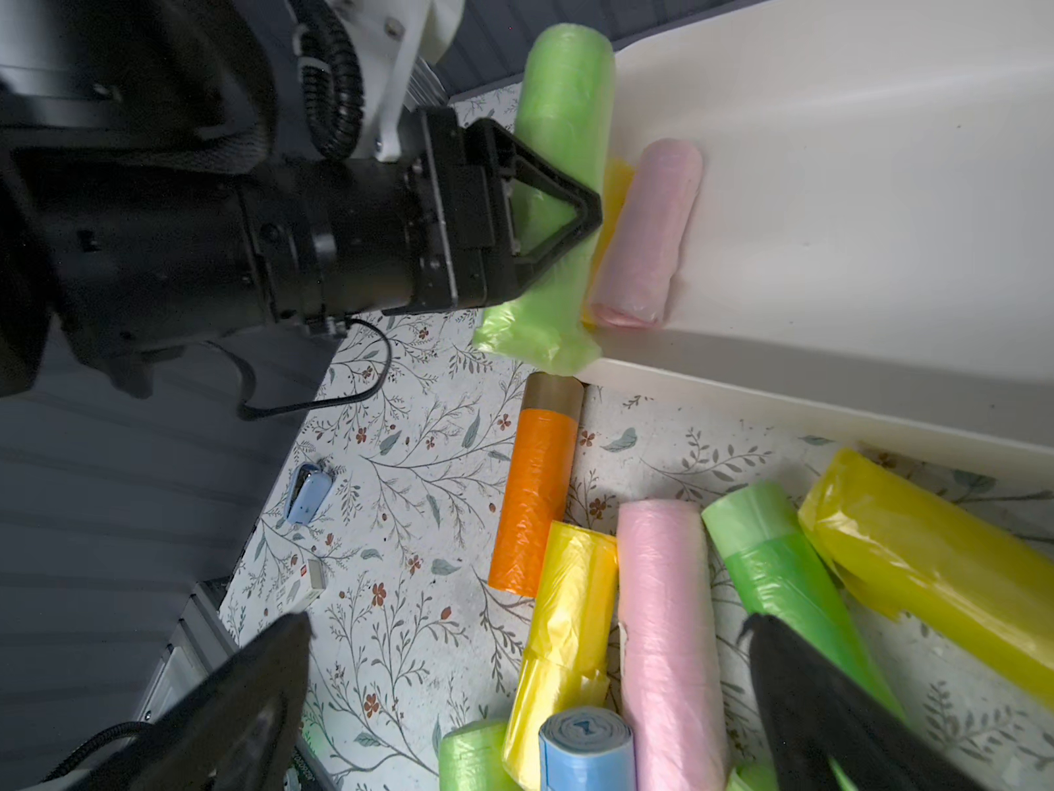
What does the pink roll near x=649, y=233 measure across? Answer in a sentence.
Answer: I'd estimate 4.8cm.
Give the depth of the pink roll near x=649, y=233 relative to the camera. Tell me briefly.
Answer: 31.7cm from the camera.
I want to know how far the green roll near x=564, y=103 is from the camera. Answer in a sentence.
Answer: It's 21.1cm away.
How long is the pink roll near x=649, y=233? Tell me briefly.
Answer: About 14.3cm, I think.
